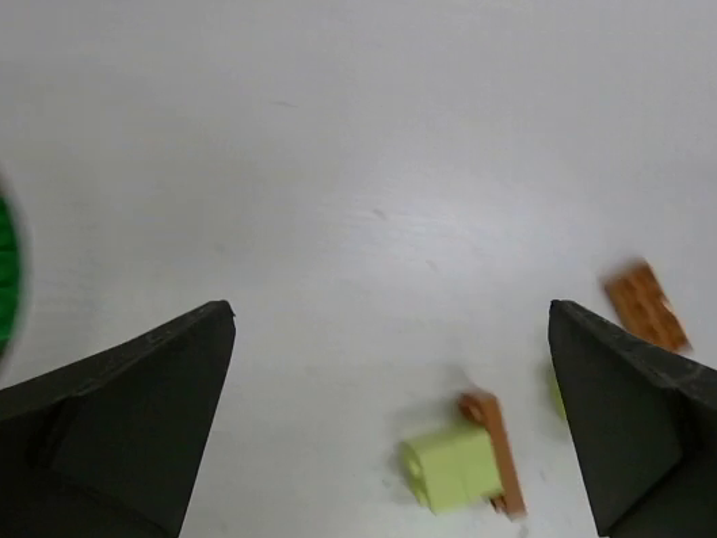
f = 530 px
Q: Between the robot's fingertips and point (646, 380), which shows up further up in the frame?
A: the robot's fingertips
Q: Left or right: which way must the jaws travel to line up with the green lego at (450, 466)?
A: right
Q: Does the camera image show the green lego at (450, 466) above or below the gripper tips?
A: below
